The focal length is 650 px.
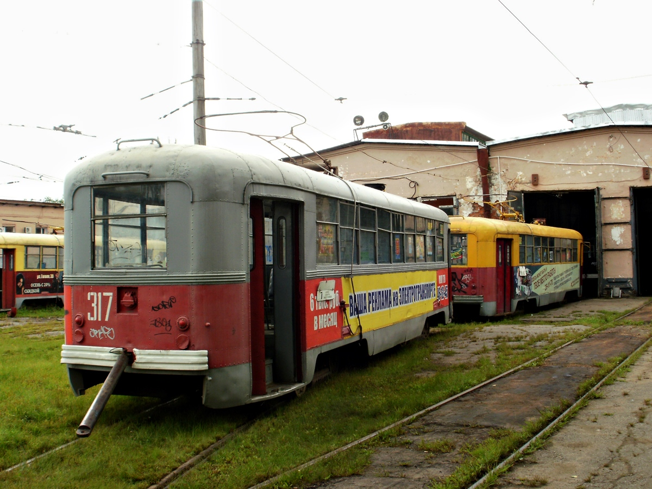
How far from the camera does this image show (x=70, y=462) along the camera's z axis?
5.43m

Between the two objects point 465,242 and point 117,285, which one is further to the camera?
point 465,242

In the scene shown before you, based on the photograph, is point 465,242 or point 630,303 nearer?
point 465,242

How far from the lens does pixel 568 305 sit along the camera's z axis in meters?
22.5

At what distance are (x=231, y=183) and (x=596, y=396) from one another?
194 inches

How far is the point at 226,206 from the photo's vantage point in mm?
6406

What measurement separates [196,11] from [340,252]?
6523 millimetres

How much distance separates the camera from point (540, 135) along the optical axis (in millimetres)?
26484

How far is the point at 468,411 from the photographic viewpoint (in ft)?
23.4

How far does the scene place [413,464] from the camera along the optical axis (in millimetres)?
5371

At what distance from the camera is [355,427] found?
6.52 metres

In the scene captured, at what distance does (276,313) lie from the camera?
24.4 ft

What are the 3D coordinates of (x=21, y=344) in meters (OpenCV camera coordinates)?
(-5.86, 1.92, 12.55)

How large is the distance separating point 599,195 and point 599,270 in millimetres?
3030

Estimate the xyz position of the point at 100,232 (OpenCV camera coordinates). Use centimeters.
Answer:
(-228, -12, 660)

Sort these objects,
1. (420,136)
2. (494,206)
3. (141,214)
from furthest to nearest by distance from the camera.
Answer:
(420,136)
(494,206)
(141,214)

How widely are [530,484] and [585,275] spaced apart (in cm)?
2443

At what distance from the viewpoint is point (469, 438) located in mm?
6086

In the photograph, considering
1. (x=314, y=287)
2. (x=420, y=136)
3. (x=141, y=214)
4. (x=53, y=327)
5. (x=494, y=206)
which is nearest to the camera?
(x=141, y=214)

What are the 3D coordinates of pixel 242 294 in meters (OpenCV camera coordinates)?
(-0.83, 0.50, 6.48)

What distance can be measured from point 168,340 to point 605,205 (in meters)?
23.5

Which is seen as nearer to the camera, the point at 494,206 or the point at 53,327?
the point at 53,327

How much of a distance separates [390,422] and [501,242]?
11.5 meters
